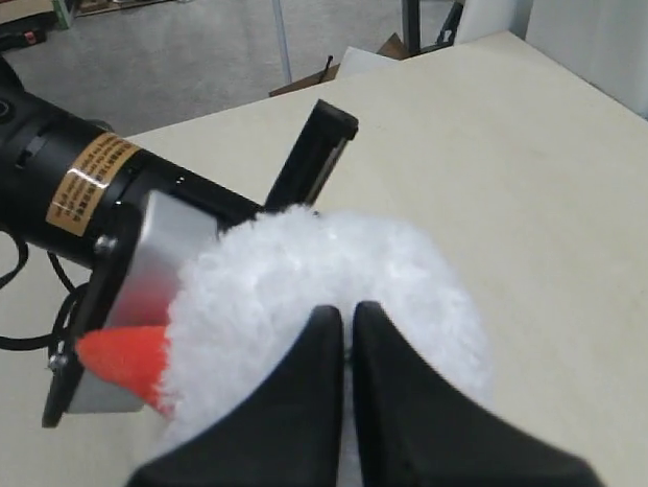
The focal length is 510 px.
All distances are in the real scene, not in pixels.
Between the spot at [102, 78] and the spot at [274, 449], the distance is 271.8cm.
The depth of the spot at [101, 465] is 33.4cm.
The vector from the spot at [139, 141] to the spot at [501, 184] has a length of 40.8cm.
